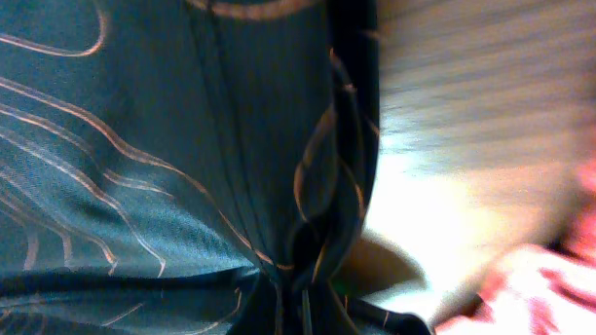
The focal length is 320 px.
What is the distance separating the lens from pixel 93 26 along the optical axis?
69mm

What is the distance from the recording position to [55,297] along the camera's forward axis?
0.449 feet

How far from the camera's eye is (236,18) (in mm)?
66

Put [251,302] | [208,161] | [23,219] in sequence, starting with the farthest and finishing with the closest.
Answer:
[23,219] > [208,161] > [251,302]

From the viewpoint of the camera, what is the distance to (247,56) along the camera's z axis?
0.230ft

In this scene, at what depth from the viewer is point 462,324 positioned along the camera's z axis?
0.120 metres

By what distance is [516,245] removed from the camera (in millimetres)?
101

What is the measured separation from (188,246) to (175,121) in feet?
0.153

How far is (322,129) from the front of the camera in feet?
0.256

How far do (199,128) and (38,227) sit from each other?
0.082 meters

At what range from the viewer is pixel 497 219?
0.095 m

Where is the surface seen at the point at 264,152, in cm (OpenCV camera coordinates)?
(-0.9, -0.4, 8.3)

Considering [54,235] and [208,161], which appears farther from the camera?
[54,235]

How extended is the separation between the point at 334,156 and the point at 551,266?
0.069 m

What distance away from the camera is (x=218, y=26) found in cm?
6.7

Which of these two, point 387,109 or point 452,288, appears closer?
point 387,109

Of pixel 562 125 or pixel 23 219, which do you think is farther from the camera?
pixel 23 219

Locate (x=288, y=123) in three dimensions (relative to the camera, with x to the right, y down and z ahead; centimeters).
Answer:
(-0.2, -1.1, 7.8)

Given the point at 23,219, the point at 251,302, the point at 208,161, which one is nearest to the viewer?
the point at 251,302

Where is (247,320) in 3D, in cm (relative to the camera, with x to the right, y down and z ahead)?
(-1.0, 2.9, 6.0)

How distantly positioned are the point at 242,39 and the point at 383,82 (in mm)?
33

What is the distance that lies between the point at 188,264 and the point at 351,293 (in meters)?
0.066

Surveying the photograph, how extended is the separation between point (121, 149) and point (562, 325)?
0.442 ft
